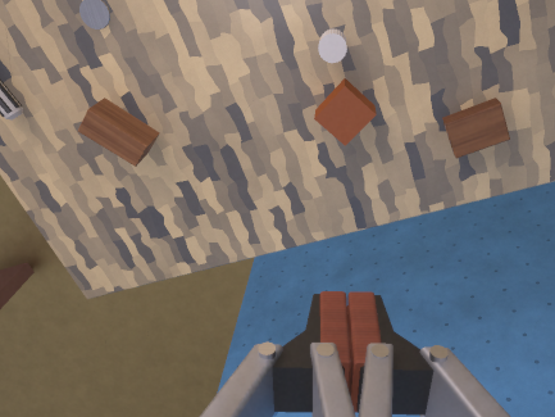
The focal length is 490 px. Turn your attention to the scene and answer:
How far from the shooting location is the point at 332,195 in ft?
1.350

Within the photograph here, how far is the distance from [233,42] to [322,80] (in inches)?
2.74

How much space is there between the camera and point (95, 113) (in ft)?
1.212

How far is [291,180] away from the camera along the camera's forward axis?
409 mm

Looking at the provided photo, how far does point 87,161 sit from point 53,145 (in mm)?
30

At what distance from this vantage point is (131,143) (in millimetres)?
377

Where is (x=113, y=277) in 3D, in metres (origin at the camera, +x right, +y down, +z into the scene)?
(-0.157, 0.067, 0.483)

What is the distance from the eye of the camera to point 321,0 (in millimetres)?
339

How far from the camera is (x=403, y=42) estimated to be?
345 millimetres

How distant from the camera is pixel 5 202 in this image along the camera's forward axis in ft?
5.197

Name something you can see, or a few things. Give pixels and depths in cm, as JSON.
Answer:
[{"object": "coin", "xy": [95, 13], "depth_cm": 36.1}, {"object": "cap", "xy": [332, 45], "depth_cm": 33.5}, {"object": "block", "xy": [345, 112], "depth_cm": 35.2}]

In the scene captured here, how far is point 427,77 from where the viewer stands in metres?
0.355

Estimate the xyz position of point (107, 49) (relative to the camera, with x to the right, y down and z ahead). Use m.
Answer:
(-0.126, -0.118, 0.375)
